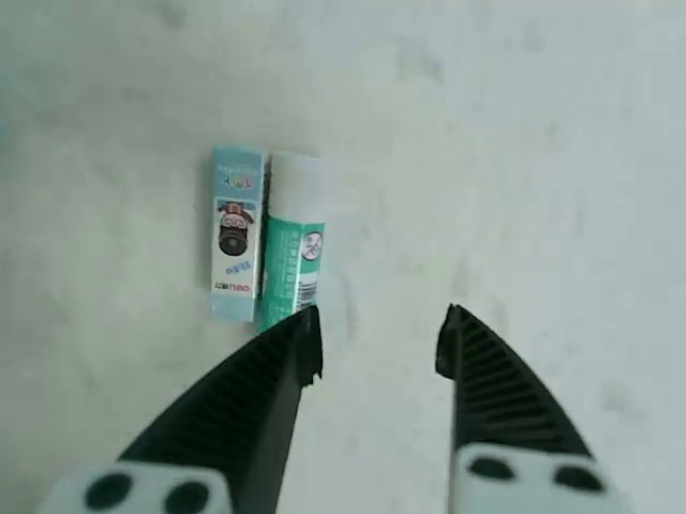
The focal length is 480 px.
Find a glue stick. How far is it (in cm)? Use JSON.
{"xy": [296, 192], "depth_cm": 16.1}
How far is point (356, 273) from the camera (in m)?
0.185
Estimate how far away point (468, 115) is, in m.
0.172
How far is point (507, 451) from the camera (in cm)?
7.9
